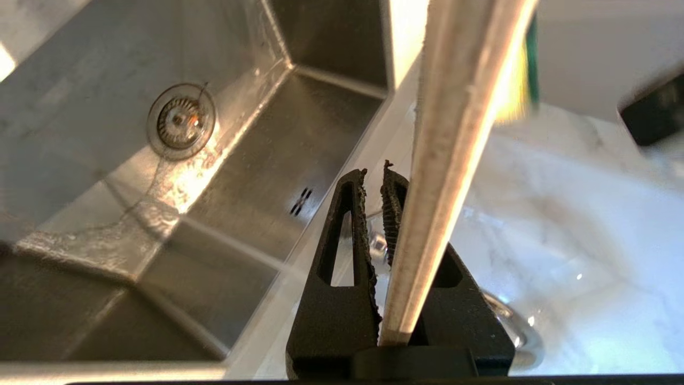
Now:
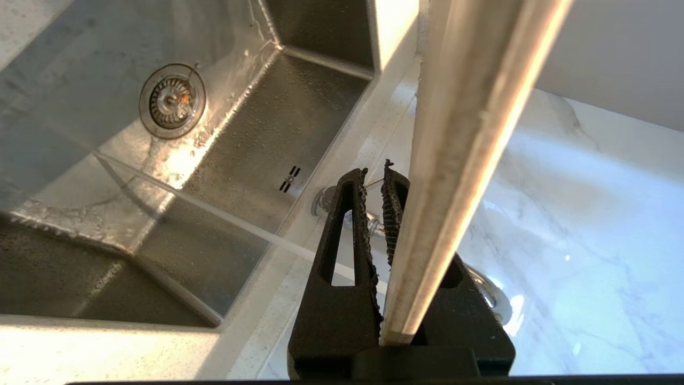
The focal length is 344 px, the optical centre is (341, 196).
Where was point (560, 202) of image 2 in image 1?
[586, 226]
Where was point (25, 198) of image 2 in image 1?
[26, 226]
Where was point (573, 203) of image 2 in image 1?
[600, 226]
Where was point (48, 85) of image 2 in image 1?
[53, 107]
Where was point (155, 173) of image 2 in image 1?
[161, 196]
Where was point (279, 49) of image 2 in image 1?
[290, 68]
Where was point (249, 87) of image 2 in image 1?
[259, 107]
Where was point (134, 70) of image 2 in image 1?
[143, 91]
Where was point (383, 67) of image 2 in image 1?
[397, 86]
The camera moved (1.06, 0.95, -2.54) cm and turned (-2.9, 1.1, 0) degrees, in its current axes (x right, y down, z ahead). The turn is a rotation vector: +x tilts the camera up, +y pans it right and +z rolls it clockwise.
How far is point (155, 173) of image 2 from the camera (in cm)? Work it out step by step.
Match in image 1: (161, 196)
Lens distortion: small
Corrected for the turn = (161, 196) rotated by (2.9, -1.1, 0) degrees = (152, 178)
Parallax in y = 178 - 173 = 5 px, too small to triangulate
Depth by eye ≈ 51.4 cm
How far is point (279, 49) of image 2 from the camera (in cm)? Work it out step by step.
Match in image 1: (290, 68)
Lens distortion: small
Corrected for the turn = (290, 68) rotated by (2.9, -1.1, 0) degrees = (282, 47)
Parallax in x = 282 - 279 = 3 px, too small to triangulate
Depth by eye ≈ 64.2 cm
